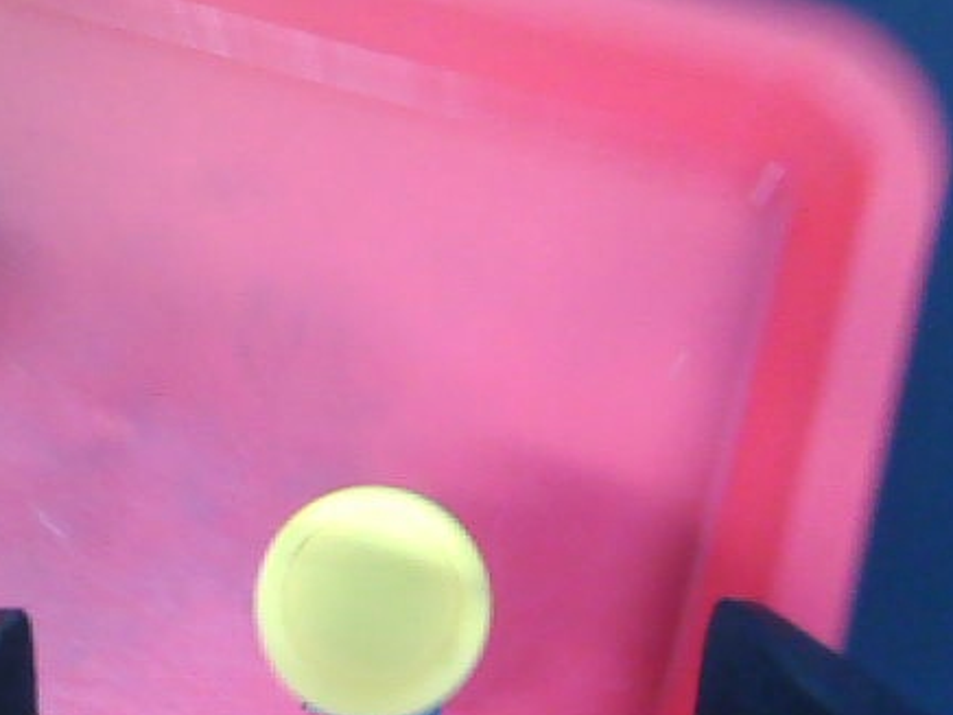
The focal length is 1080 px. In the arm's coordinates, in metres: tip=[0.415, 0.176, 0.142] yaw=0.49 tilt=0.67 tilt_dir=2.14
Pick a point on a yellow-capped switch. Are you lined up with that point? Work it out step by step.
Yellow-capped switch: at (372, 602)
Spot straight below the gripper: (385, 706)
Error right in the image ≈ -0.003 m
Error up in the image ≈ 0.018 m
Image right, in the arm's axes = (cos(yaw), sin(yaw)) = (cos(0.49), sin(0.49)) = (0.882, 0.471)
Image up, in the arm's axes = (-sin(yaw), cos(yaw)) = (-0.471, 0.882)
Move = error right × image right + error up × image up = -0.003 × (0.882, 0.471) + 0.018 × (-0.471, 0.882) = (-0.011, 0.014) m
Goal = tip + move = (0.415, 0.176) + (-0.011, 0.014) = (0.404, 0.190) m
Length of the move = √((-0.011)² + 0.014²) = 0.018 m
Lined up (within 0.02 m)? 0.018 < 0.02, so yes
